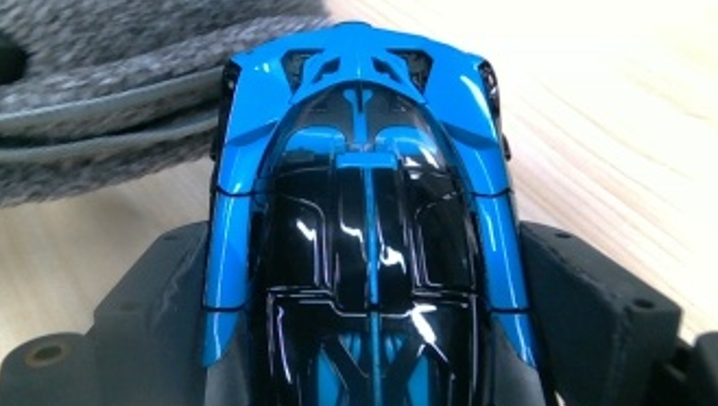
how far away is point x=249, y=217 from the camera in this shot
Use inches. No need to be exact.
3 inches
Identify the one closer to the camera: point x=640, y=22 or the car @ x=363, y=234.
The car @ x=363, y=234
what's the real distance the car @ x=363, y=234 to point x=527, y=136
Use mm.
164 millimetres
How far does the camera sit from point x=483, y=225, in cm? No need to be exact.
9 centimetres
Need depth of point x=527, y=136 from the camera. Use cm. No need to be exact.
22 centimetres
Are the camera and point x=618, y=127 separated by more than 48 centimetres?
No
